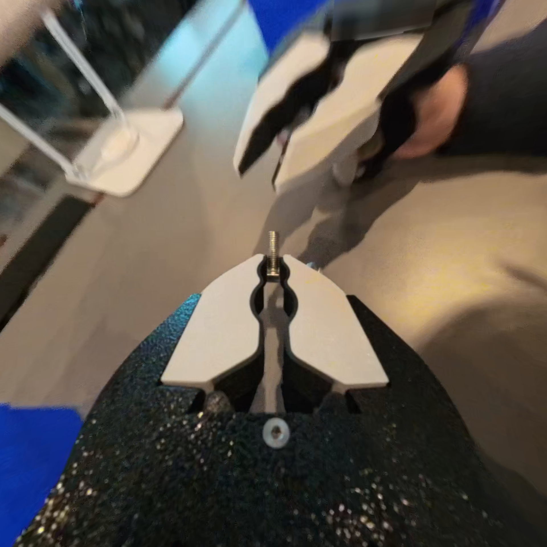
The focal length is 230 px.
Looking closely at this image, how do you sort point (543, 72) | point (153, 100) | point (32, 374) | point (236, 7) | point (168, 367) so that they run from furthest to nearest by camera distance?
point (236, 7) → point (153, 100) → point (32, 374) → point (543, 72) → point (168, 367)

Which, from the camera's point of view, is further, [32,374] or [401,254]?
[32,374]

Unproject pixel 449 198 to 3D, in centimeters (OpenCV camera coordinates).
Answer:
(14.5, -6.1, 18.9)

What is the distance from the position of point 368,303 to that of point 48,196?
1.891 feet

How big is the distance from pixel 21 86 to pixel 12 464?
471.3 cm

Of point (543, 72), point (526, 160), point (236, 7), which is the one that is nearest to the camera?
point (543, 72)

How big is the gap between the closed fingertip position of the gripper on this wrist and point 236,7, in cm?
64.5

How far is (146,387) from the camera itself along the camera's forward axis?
6.2 cm

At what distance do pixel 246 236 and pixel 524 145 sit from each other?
237 mm

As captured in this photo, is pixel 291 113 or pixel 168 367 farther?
pixel 291 113

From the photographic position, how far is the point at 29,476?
14.0cm

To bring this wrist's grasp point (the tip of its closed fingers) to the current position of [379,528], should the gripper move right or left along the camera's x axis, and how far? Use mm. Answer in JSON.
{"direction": "right", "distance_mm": 17}

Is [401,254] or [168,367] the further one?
[401,254]

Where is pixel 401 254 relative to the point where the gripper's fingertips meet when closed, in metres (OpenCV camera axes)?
(0.103, -0.006, 0.040)

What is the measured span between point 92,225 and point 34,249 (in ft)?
0.403

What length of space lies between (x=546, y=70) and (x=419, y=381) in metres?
0.225

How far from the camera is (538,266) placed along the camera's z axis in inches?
6.00

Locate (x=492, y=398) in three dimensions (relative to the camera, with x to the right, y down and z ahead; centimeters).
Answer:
(12.9, 7.3, 13.5)

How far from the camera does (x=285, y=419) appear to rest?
2.05 inches

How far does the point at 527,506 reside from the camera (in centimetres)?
11.5

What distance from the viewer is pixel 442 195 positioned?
0.192 metres

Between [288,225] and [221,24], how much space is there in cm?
53.4

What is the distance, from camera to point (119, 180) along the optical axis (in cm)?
35.9

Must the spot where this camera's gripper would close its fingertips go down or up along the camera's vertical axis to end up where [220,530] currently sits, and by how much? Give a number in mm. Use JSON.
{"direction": "down", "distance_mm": 51}

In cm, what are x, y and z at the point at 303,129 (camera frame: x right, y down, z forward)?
(1.4, -6.5, 10.4)

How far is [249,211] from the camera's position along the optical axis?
25.4 cm

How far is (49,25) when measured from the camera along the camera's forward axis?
312mm
